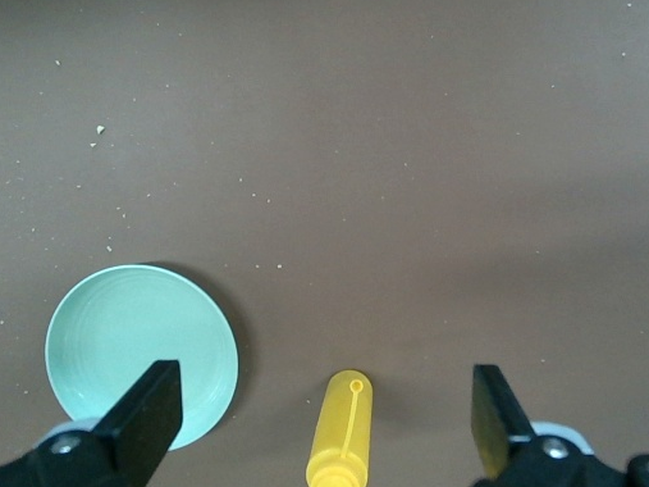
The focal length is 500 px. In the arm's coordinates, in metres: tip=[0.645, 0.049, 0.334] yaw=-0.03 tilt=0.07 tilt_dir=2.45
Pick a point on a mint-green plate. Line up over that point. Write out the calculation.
Mint-green plate: at (132, 315)
Spot straight below the gripper: (369, 228)
Gap right in the image: about -0.245 m
Gap up in the image: about -0.088 m
Image right, in the arm's axes = (cos(yaw), sin(yaw)) = (cos(-0.03), sin(-0.03)) = (1.000, -0.030)
Image up, in the arm's axes = (-sin(yaw), cos(yaw)) = (0.030, 1.000)
Move = gap right * image right + gap up * image up = -0.245 * (1.000, -0.030) + (-0.088) * (0.030, 1.000) = (-0.248, -0.081) m
Target = tip + move = (0.645, 0.049) + (-0.248, -0.081) = (0.397, -0.032) m
Distance to move = sqrt((-0.248)^2 + (-0.081)^2) = 0.261 m
Lined up to begin with (within 0.02 m)? 0.261 >= 0.02, so no
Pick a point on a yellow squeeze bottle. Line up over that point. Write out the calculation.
Yellow squeeze bottle: at (339, 456)
Spot straight below the gripper: (369, 228)
Gap right in the image: about -0.019 m
Gap up in the image: about -0.157 m
Image right, in the arm's axes = (cos(yaw), sin(yaw)) = (cos(-0.03), sin(-0.03)) = (1.000, -0.030)
Image up, in the arm's axes = (-sin(yaw), cos(yaw)) = (0.030, 1.000)
Move = gap right * image right + gap up * image up = -0.019 * (1.000, -0.030) + (-0.157) * (0.030, 1.000) = (-0.024, -0.156) m
Target = tip + move = (0.645, 0.049) + (-0.024, -0.156) = (0.621, -0.107) m
Distance to move = sqrt((-0.024)^2 + (-0.156)^2) = 0.158 m
Lined up to begin with (within 0.02 m)? 0.158 >= 0.02, so no
